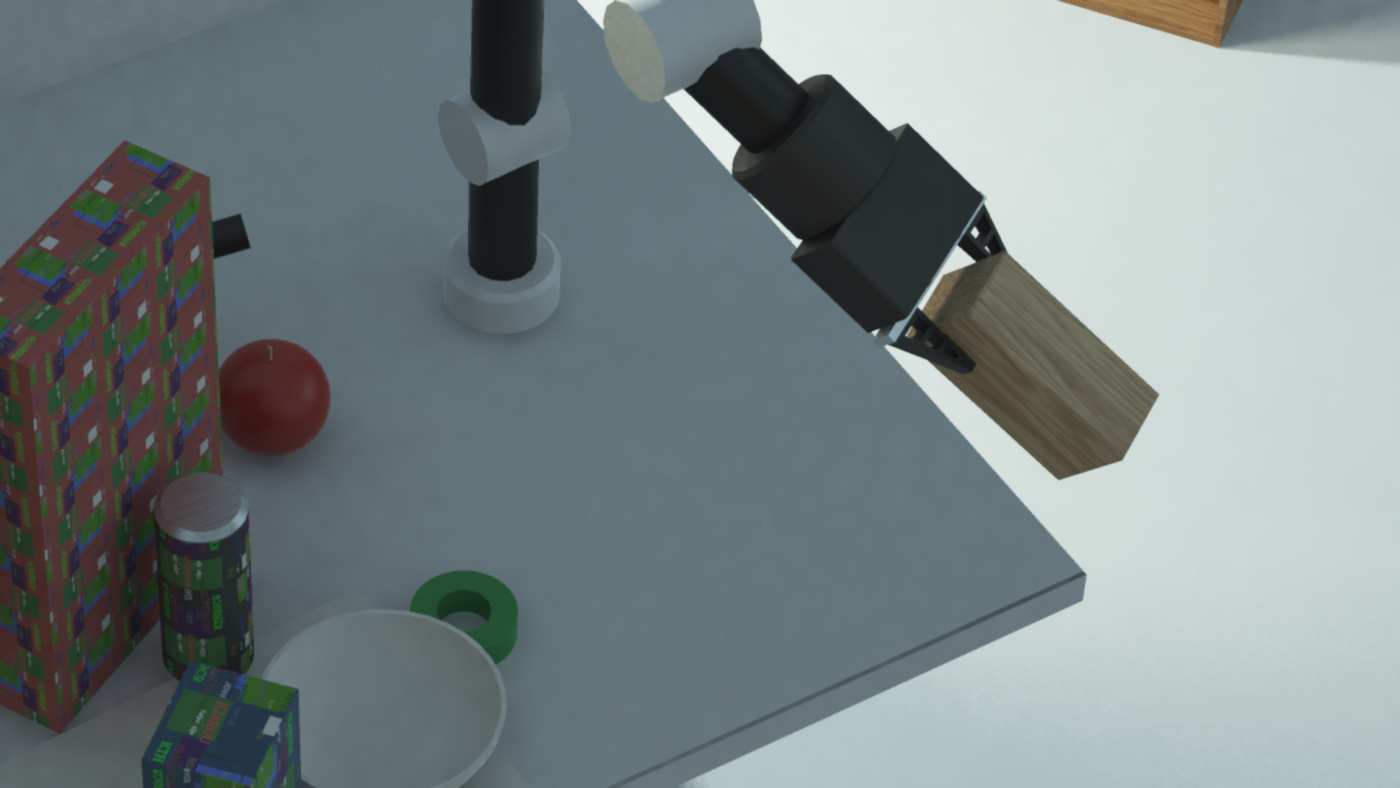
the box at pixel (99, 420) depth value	261 centimeters
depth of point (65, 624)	267 centimeters
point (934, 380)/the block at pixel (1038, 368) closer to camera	the block at pixel (1038, 368)
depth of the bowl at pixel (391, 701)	275 centimeters
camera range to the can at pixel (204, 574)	268 centimeters
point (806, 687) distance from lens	278 centimeters
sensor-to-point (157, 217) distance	259 centimeters
